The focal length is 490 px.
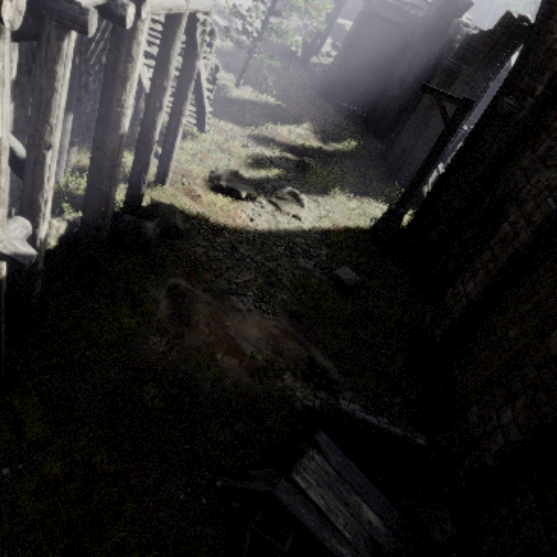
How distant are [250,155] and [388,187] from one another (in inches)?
246

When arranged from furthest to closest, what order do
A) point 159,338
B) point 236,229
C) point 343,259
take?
point 343,259, point 236,229, point 159,338

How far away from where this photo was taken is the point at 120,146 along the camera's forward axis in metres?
8.77

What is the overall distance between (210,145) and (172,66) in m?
7.72

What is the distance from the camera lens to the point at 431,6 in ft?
88.4

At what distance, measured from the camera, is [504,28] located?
19.0 metres

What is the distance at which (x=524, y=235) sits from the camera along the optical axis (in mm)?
11161

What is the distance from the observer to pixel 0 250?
5.20 m

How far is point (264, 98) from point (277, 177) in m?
8.73

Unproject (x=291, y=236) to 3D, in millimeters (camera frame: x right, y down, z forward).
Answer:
(275, -1210, 14966)

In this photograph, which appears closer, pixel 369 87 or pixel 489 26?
pixel 369 87

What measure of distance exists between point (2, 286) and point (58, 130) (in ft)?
7.62

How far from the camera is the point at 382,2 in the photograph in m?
28.6

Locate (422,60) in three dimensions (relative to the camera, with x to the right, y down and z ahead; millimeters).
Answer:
(6793, -10677, 26655)

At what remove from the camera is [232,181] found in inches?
623

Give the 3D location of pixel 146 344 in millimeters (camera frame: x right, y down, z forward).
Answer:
(-2560, 1275, 9025)

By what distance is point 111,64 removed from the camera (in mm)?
8056

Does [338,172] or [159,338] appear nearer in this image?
[159,338]

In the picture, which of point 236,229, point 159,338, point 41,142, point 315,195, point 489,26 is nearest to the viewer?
point 41,142

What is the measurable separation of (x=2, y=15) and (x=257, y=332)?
7950 mm

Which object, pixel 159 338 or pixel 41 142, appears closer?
pixel 41 142

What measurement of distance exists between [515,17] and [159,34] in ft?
40.8

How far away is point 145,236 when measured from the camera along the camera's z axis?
10.9m
